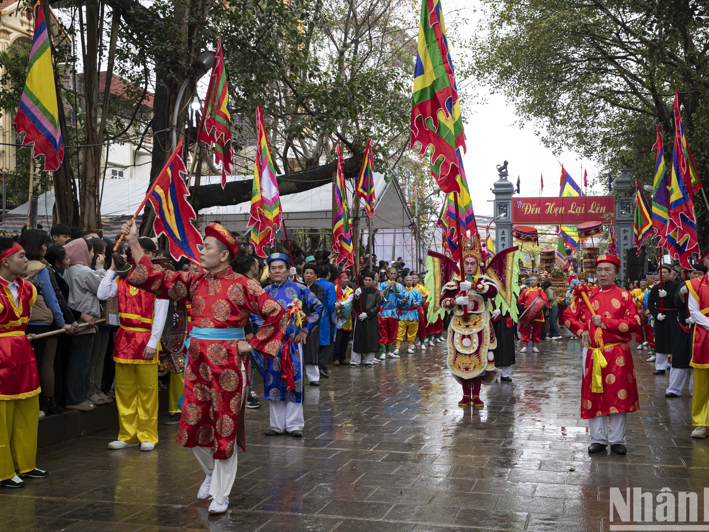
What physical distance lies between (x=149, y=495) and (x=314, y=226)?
11.8m

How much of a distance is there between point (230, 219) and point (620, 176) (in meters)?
13.5

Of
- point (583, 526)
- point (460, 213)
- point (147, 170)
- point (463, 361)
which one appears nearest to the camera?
point (583, 526)

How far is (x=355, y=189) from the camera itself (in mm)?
15497

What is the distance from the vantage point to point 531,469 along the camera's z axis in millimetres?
5309

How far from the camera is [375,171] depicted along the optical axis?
15790mm

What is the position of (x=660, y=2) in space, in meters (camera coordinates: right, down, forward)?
(5.28, -4.55, 11.55)

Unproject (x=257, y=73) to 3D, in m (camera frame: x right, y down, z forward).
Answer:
(-1.79, -3.55, 12.50)

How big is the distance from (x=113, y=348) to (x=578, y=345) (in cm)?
1218

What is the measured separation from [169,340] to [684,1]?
10.4 meters

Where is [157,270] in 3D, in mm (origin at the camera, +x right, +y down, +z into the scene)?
(-1294, 29, 4469)

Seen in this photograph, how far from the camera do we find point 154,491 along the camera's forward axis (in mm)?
4878

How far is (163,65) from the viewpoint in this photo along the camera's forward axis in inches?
424

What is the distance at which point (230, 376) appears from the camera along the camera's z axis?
4.40m

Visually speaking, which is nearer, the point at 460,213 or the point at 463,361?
the point at 463,361

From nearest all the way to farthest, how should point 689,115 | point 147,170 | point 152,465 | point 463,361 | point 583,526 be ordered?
1. point 583,526
2. point 152,465
3. point 463,361
4. point 689,115
5. point 147,170

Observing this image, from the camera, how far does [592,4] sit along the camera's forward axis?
1772 centimetres

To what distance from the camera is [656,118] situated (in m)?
19.3

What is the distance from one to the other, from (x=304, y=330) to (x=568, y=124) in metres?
16.5

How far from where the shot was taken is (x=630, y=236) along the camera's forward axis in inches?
957

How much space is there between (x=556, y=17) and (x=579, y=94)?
129 inches

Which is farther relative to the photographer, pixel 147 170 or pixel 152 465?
pixel 147 170

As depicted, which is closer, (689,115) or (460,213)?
(460,213)
